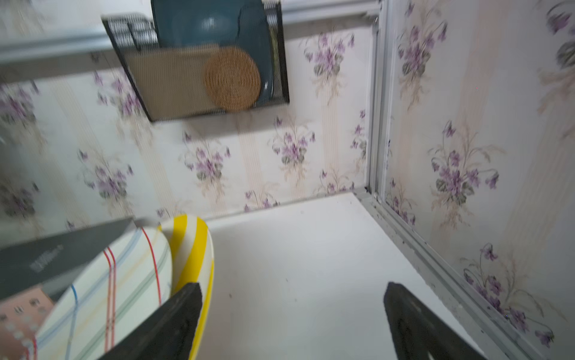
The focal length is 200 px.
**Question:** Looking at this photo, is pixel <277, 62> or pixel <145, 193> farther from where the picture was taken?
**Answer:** pixel <145, 193>

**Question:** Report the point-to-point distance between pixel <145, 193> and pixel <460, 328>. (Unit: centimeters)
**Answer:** 64.5 centimeters

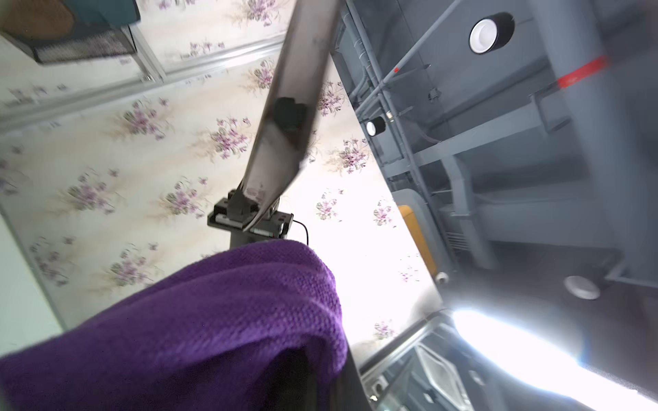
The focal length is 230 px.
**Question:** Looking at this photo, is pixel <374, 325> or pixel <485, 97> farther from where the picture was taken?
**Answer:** pixel <485, 97>

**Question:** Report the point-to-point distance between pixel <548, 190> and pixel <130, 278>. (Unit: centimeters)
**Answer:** 273.9 centimeters

